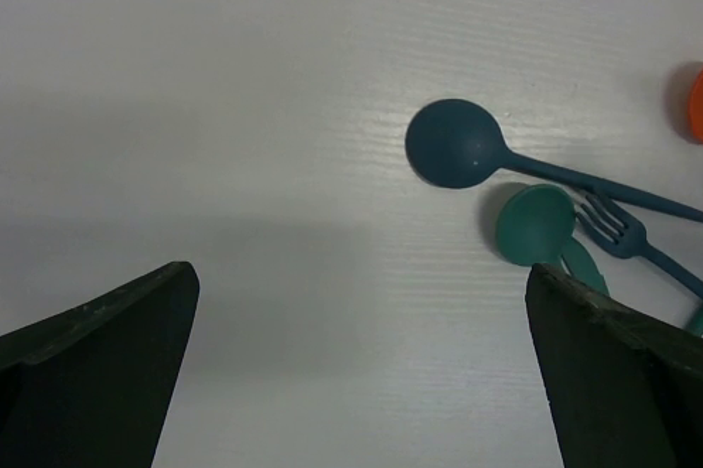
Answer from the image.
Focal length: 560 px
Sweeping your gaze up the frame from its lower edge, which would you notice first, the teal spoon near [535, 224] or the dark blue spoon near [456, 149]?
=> The teal spoon.
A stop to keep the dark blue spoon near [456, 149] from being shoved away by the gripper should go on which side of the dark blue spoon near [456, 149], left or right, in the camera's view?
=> Right.
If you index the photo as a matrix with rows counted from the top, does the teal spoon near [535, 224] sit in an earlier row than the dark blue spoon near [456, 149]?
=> No.
